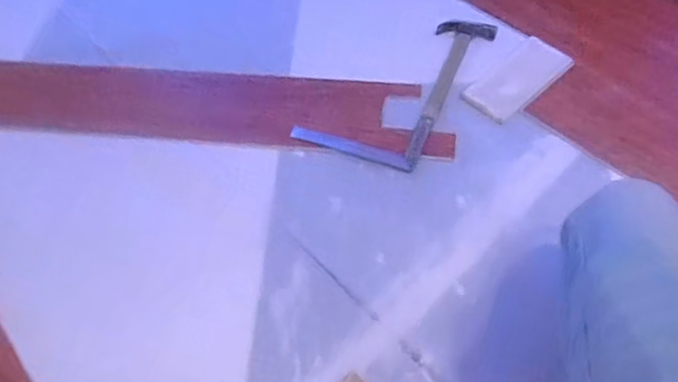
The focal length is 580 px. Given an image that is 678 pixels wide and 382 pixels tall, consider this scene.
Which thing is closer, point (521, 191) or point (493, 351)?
point (493, 351)

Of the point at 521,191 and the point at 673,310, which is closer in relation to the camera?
the point at 673,310

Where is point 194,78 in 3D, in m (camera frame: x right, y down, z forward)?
(-0.280, -0.220, 1.145)

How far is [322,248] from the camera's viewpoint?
948mm

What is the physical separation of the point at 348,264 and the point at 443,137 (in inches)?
11.57

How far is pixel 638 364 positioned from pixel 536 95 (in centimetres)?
66.1

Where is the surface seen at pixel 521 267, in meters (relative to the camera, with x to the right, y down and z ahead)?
(0.289, 0.119, 0.919)

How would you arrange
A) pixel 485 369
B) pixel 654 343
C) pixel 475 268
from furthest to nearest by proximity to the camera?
pixel 475 268
pixel 485 369
pixel 654 343

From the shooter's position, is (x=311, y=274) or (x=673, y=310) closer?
(x=673, y=310)

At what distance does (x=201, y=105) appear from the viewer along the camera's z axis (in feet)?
3.674

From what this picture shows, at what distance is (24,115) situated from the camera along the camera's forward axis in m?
1.143

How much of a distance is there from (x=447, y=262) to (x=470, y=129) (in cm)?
26.2

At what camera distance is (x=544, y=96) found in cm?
106.3

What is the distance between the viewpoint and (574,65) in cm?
109.3

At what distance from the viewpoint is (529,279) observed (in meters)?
0.908

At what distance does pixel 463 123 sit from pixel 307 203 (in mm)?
322

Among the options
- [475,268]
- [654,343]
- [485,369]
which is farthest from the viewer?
[475,268]

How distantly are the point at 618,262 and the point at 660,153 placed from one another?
1.646 feet

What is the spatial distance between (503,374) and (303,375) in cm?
28.0

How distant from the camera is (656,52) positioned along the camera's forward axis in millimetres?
1095

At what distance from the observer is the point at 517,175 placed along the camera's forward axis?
99.4 centimetres

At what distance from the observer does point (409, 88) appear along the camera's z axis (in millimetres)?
1107

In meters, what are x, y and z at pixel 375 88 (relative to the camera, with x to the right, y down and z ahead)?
(0.071, -0.198, 1.110)
